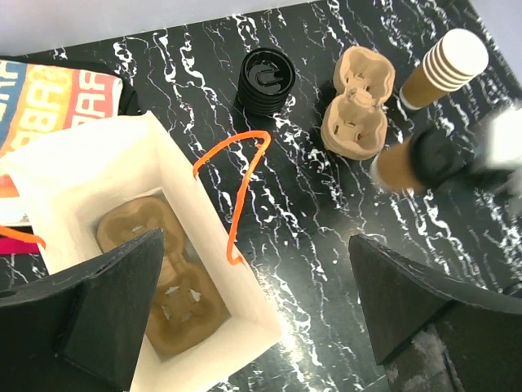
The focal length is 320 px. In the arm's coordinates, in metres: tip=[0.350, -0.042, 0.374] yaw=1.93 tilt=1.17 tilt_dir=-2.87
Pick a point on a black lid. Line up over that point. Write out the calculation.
Black lid: pixel (435, 159)
Spot straight below the gripper: (231, 262)
Gap right in the image ≈ 0.248 m
Gap up in the image ≈ 0.133 m
Image right, in the arm's axes = (cos(yaw), sin(yaw)) = (cos(1.93), sin(1.93)) = (-0.352, 0.936)
Image up, in the arm's axes = (-sin(yaw), cos(yaw)) = (-0.936, -0.352)
Move = gap right * image right + gap up * image up = 0.248 * (-0.352, 0.936) + 0.133 * (-0.936, -0.352) = (-0.212, 0.185) m
Goal = tip + move = (0.350, -0.042) + (-0.212, 0.185) = (0.138, 0.143) m
Length of the move = sqrt((-0.212)^2 + 0.185^2) = 0.281 m
Lined up to begin with (within 0.02 m)? 0.281 >= 0.02, so no
